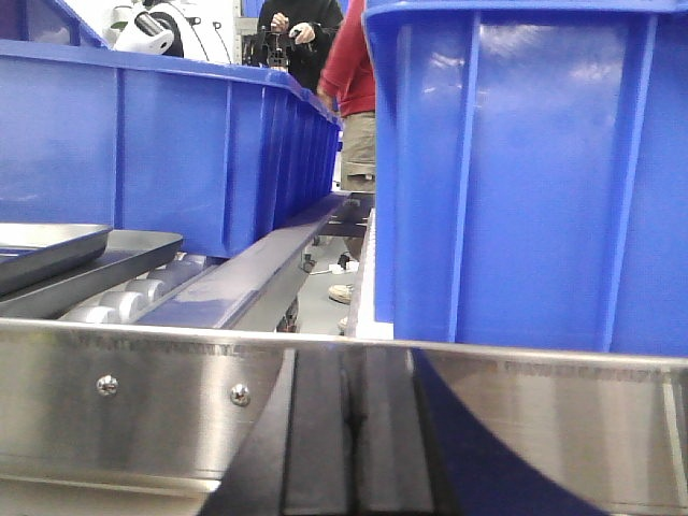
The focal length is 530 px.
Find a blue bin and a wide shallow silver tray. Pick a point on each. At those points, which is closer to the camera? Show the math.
Blue bin: at (125, 140), depth ~ 47.8 cm
Wide shallow silver tray: at (132, 253), depth ~ 41.3 cm
Depths: 41.3 < 47.8
Closer to the camera: wide shallow silver tray
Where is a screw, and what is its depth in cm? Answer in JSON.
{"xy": [240, 395], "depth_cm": 22.8}
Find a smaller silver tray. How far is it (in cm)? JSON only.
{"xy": [37, 252], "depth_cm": 33.6}
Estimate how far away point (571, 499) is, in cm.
6.6
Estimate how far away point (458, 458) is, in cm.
7.4
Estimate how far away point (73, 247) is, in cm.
36.8
